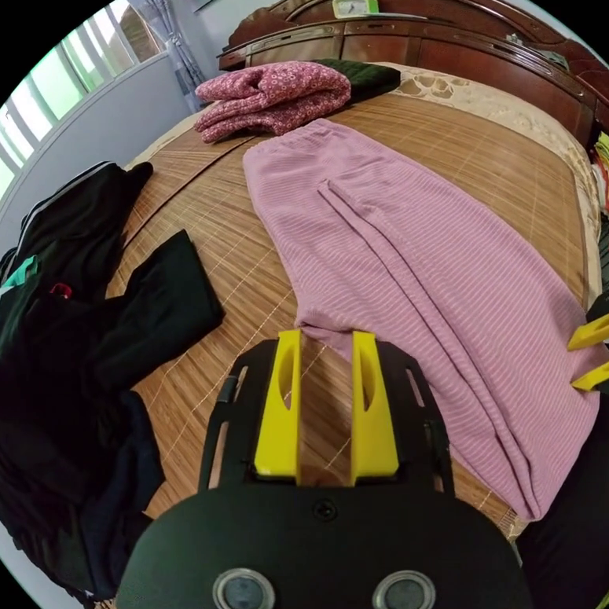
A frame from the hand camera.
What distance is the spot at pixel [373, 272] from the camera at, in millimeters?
260 mm or so.

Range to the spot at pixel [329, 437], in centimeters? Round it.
Maybe 21 cm.

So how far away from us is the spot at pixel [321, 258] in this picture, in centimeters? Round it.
I'd estimate 29 cm.

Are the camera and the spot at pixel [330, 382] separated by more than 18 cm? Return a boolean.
True

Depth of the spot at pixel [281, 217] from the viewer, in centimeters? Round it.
Maybe 34 cm.

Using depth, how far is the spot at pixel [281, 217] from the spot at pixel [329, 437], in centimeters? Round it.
Approximately 31 cm.

